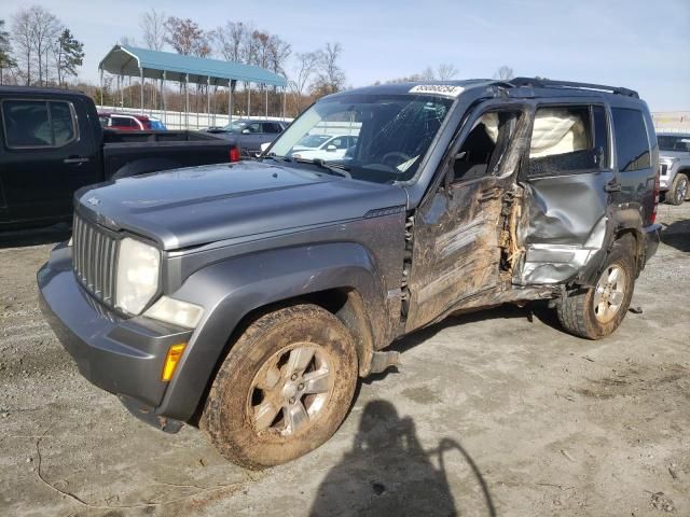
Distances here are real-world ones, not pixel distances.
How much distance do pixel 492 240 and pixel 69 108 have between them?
5.60 m

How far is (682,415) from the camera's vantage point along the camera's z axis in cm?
367

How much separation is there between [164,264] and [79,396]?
5.50 ft

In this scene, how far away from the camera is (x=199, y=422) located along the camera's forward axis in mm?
2680

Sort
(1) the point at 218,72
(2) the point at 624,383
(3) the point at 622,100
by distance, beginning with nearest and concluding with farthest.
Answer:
(2) the point at 624,383
(3) the point at 622,100
(1) the point at 218,72

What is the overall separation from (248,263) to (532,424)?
82.9 inches

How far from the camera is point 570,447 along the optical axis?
10.6ft

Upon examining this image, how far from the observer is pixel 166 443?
10.1 ft

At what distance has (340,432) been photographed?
3254 millimetres

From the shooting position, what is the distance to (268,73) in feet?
88.7

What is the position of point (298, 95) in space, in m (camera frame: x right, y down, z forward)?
(-4.02, -14.01, 47.69)

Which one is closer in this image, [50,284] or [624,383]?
[50,284]

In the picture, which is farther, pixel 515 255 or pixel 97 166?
pixel 97 166

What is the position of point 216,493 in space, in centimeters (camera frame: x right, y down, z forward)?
(-62, 114, 269)

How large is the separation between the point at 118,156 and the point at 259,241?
17.3 feet

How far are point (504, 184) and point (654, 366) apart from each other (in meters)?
1.99

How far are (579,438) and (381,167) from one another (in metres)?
2.03

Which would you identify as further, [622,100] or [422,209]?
[622,100]

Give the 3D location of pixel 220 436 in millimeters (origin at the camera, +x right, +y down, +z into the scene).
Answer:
(-585, 838, 2611)

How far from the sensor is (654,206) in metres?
5.29

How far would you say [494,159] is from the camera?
4027mm

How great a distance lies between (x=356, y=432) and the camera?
10.7 ft

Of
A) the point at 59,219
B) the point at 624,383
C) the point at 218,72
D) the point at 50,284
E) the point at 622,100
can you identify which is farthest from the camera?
the point at 218,72
